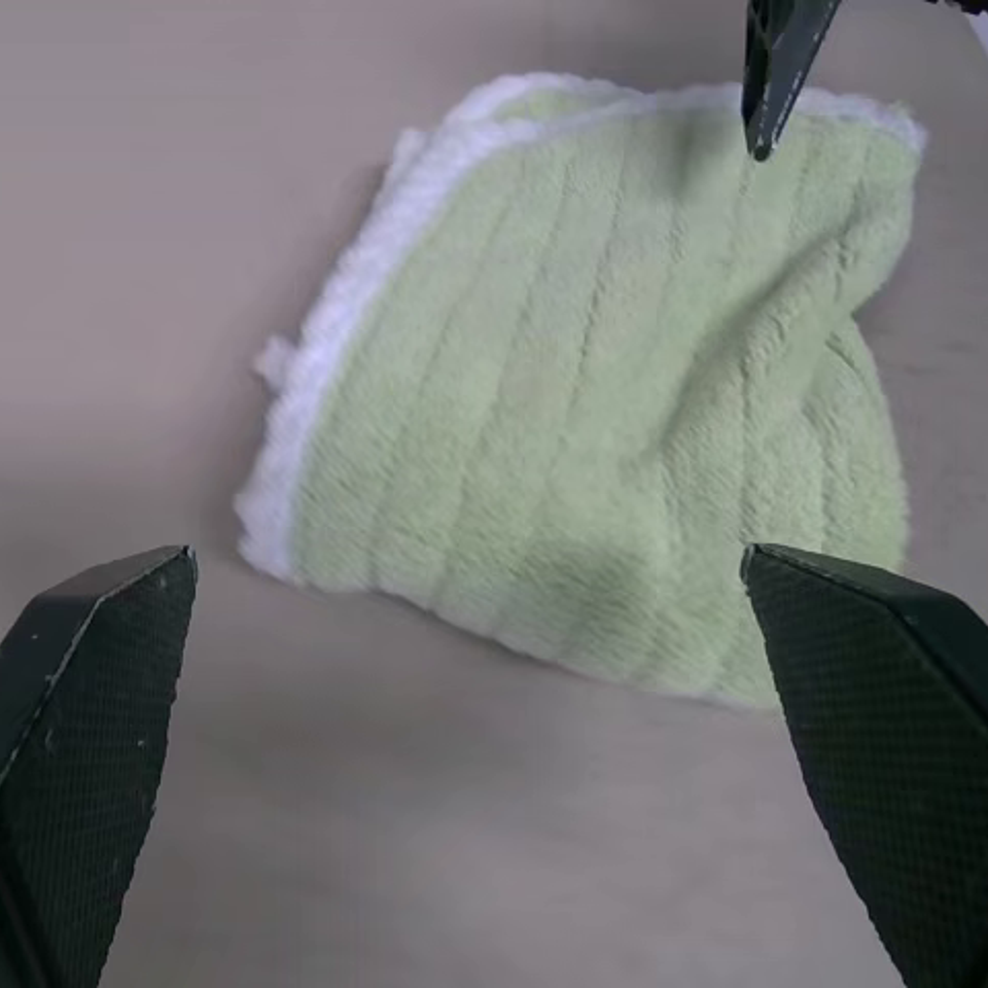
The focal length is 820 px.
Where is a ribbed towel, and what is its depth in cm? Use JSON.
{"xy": [618, 433], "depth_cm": 17.0}
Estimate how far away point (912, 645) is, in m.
0.070
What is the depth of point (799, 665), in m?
0.090
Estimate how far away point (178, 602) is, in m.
0.099
